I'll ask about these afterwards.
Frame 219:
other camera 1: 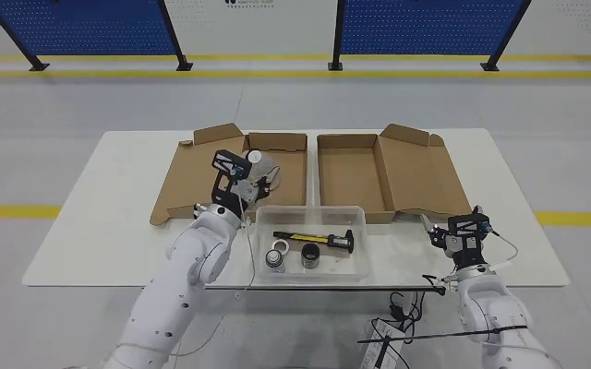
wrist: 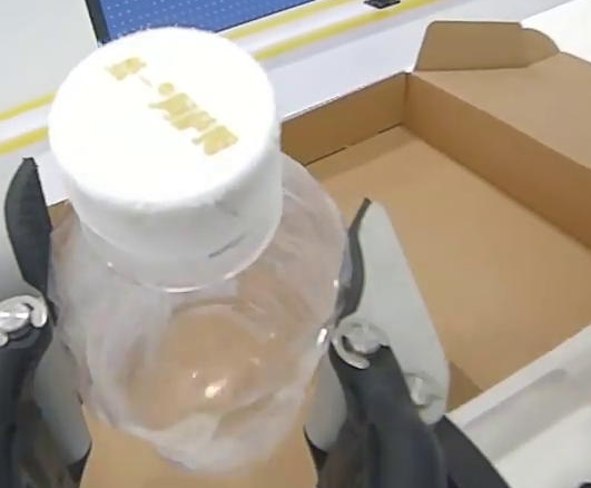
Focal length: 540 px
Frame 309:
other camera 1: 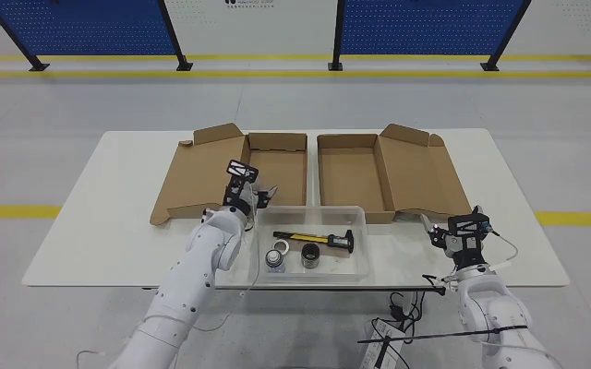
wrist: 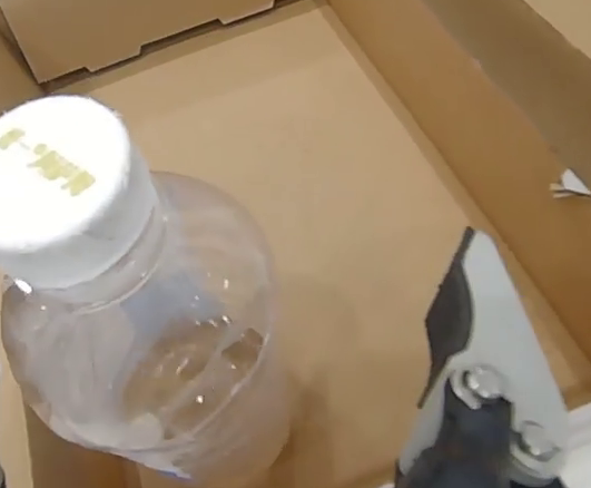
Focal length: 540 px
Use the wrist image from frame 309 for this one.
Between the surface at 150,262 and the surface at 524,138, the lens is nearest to the surface at 150,262.
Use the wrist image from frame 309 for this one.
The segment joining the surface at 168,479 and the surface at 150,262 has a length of 16.6 centimeters.
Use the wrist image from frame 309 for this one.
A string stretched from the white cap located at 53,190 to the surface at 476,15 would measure 28.3 centimeters.
